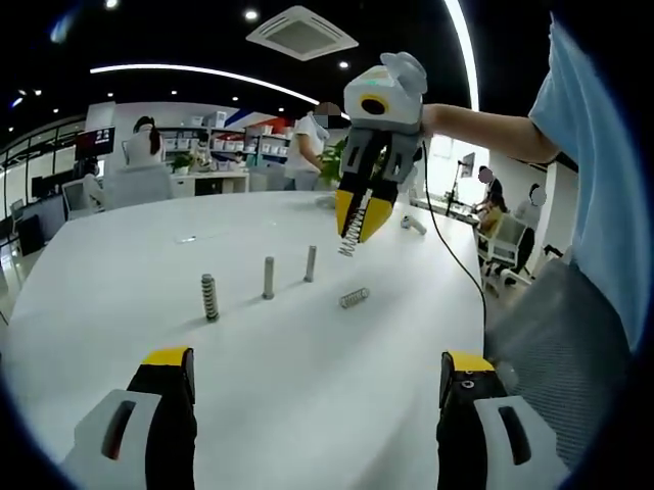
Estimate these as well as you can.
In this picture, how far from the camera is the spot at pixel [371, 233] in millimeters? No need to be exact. About 205 mm.
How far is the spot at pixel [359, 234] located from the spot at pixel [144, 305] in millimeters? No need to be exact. About 287 mm.
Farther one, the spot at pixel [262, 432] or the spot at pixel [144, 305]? The spot at pixel [144, 305].
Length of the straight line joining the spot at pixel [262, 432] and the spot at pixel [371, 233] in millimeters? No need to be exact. About 201 mm.
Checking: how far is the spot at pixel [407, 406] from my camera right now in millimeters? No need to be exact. About 151 mm.
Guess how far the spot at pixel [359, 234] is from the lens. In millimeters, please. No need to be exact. About 216 mm.
